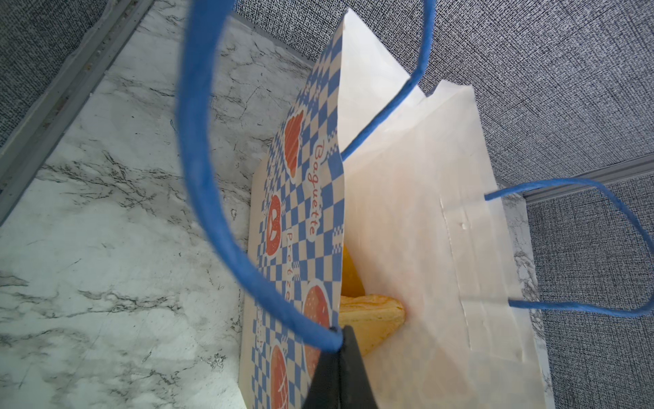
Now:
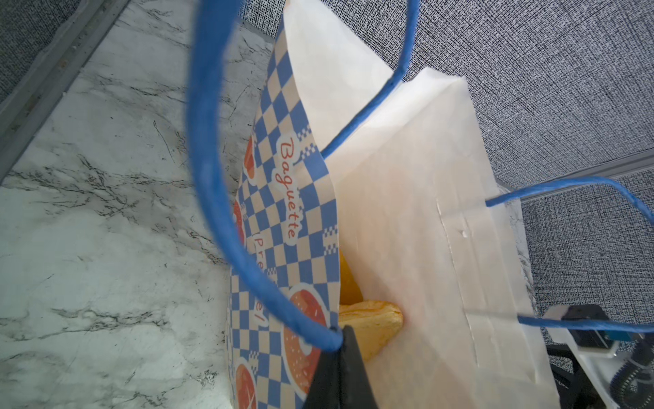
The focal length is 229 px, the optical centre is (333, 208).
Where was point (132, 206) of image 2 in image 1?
[150, 198]
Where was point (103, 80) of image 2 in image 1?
[126, 82]
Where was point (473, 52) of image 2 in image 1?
[477, 55]
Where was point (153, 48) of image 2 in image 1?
[171, 52]
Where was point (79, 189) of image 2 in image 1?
[103, 182]
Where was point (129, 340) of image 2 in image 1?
[147, 322]
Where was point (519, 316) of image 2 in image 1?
[510, 300]
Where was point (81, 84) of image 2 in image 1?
[106, 85]
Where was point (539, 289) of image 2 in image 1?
[543, 291]
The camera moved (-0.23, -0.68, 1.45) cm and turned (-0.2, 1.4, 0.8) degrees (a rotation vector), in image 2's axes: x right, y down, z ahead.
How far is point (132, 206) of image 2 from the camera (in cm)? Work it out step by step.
In image 1: (150, 198)
Lens distortion: small
Corrected for the turn = (150, 198) rotated by (0.2, -1.4, -0.8) degrees = (140, 200)
Disparity in x = 140 − 132 = 8 px, too small to triangulate
Depth ≈ 27.2 cm
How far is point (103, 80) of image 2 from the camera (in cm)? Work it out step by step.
In image 1: (126, 82)
Lens distortion: small, but non-square pixels can throw off triangulation
Depth ≈ 28.8 cm
